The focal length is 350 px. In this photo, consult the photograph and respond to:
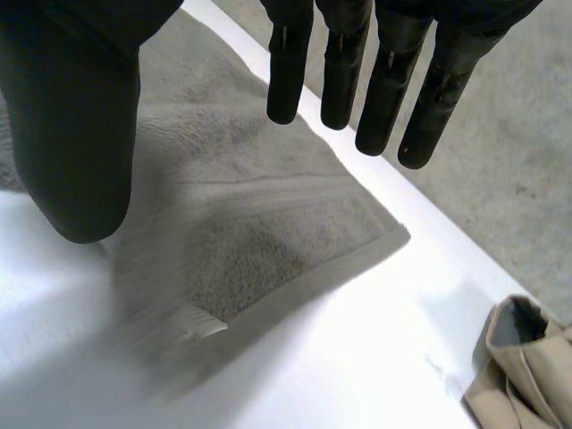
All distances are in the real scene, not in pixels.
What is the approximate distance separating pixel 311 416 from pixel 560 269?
1.791ft

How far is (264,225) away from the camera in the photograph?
26.0cm

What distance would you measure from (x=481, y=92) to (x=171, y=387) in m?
0.584

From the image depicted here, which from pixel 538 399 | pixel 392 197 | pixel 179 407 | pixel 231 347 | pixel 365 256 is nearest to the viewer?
pixel 179 407

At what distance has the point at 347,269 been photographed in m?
0.285

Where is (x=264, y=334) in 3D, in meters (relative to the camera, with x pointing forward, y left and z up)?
(0.192, 0.010, -0.067)

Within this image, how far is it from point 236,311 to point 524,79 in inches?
21.53

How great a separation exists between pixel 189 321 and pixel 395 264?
0.229m

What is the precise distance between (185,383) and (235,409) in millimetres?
25

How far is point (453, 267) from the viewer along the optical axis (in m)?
0.429

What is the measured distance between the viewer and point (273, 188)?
30.4 centimetres

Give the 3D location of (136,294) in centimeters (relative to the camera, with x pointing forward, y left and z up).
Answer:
(16.6, 6.9, -3.9)

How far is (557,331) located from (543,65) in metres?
0.392

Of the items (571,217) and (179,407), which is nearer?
(179,407)

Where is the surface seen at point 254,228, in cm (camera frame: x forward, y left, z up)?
(25.1, 2.0, -1.2)

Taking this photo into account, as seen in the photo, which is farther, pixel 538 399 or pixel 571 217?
pixel 571 217

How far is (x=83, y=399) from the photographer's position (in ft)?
0.410

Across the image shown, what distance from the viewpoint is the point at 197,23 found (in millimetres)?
513

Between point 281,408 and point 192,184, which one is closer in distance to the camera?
point 281,408

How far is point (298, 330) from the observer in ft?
0.684

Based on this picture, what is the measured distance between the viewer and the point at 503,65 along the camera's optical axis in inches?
20.24

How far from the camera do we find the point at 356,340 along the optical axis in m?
0.232

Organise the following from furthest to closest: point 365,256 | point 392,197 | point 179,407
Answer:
1. point 392,197
2. point 365,256
3. point 179,407
